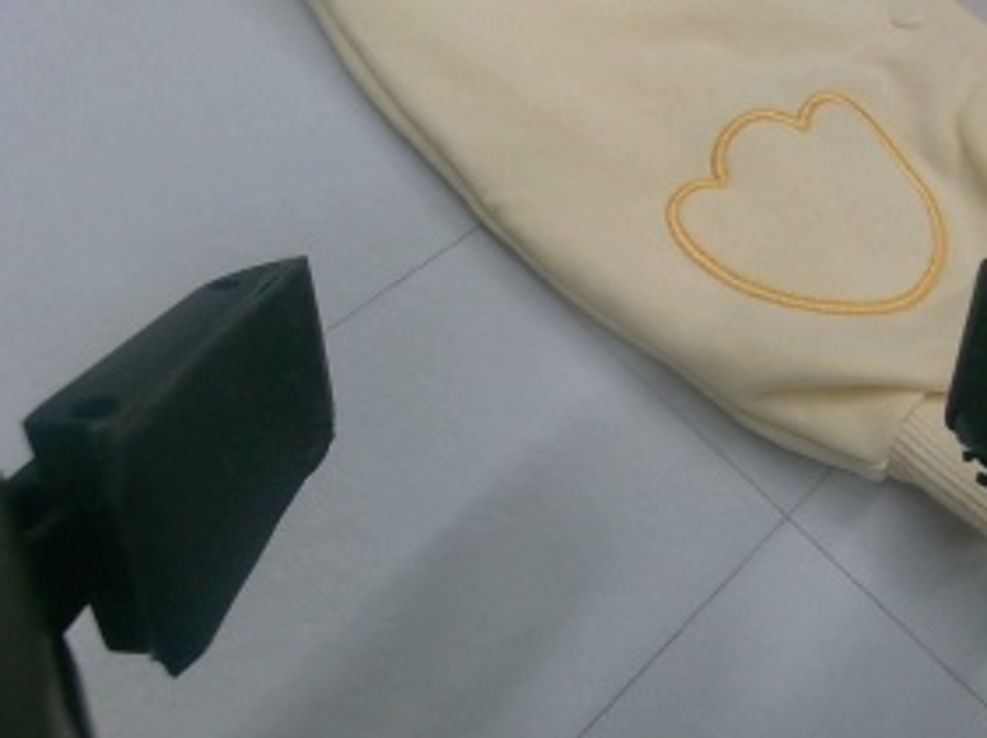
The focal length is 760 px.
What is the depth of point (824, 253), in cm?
16.1
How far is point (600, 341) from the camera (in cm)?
16.4
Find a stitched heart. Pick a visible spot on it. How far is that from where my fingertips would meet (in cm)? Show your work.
Where the fingertips would meet: at (621, 338), depth ~ 10.8 cm
Stitched heart: at (806, 243), depth ~ 16.2 cm
Ahead = object depth - fingertip depth = 16.2 - 10.8 = 5.4 cm
Right of the fingertips ~ 4.2 cm
Down from the fingertips ~ -2.3 cm
Straight-line distance = sqrt(ahead**2 + right**2 + down**2) = sqrt(5.4**2 + 4.2**2 + (-2.3)**2) = 7.2 cm
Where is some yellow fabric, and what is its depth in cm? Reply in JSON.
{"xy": [740, 131], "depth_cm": 17.7}
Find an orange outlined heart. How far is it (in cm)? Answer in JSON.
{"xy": [901, 302], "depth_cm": 15.5}
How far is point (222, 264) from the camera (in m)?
0.17
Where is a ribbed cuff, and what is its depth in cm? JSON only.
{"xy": [929, 466], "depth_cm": 13.9}
